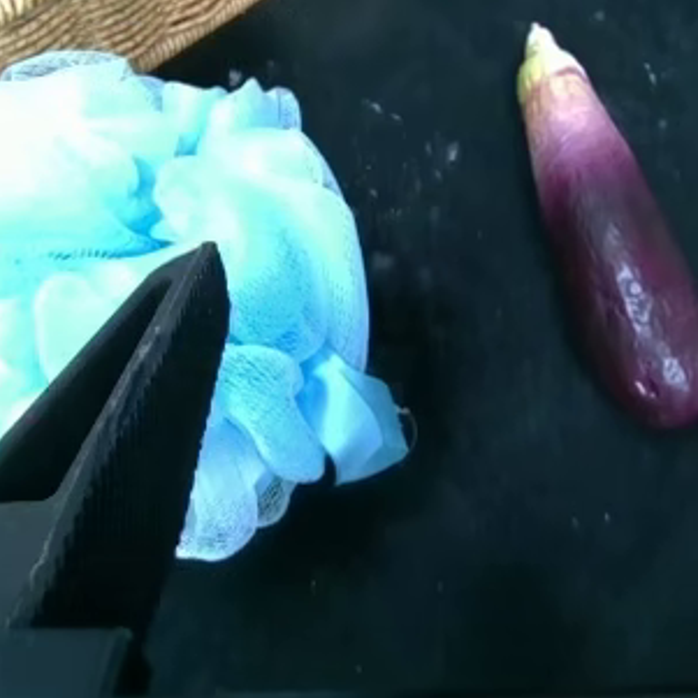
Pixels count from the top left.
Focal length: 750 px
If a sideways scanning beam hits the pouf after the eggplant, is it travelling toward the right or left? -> left
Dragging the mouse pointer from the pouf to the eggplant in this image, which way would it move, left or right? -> right
